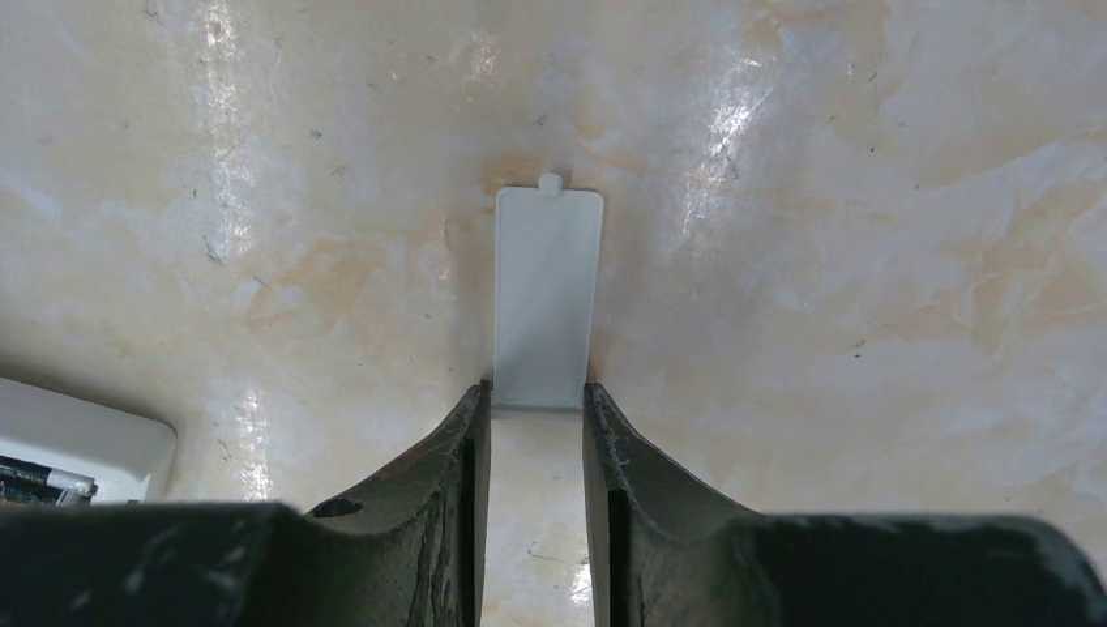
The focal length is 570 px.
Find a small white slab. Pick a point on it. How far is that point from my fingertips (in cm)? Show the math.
Where the fingertips would meet: pixel (538, 395), depth ≈ 14.9 cm
Small white slab: pixel (547, 216), depth ≈ 12.8 cm
Ahead = object depth - fingertip depth = 12.8 - 14.9 = -2.1 cm
Right of the fingertips ≈ 0.3 cm
Down from the fingertips ≈ -4.3 cm
Total distance = sqrt(ahead^2 + right^2 + down^2) = sqrt((-2.1)^2 + 0.3^2 + (-4.3)^2) = 4.8 cm
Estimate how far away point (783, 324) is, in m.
0.14
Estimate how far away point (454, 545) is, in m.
0.08
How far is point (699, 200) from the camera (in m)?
0.13
